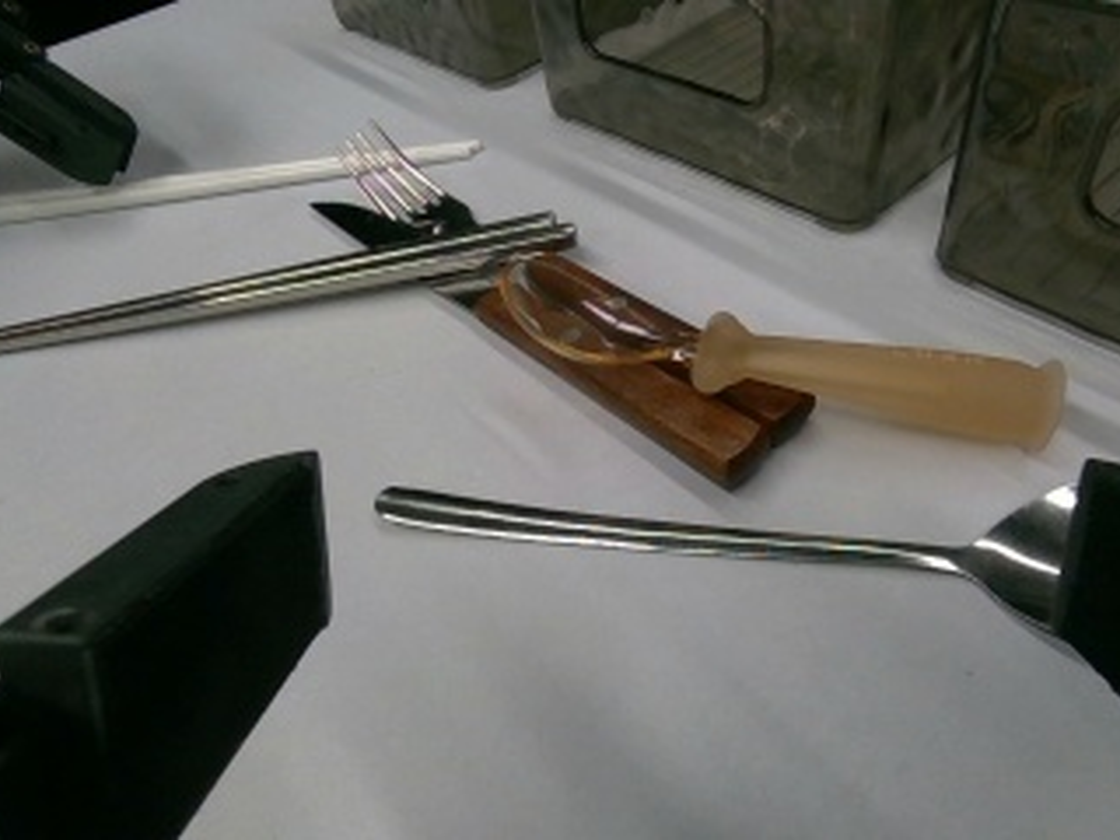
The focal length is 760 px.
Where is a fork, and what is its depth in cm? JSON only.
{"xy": [407, 201], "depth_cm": 27.6}
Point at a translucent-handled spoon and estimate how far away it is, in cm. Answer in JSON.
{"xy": [985, 397], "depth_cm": 16.4}
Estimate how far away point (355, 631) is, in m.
0.164
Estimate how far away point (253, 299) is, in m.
0.243
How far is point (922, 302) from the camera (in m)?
0.206
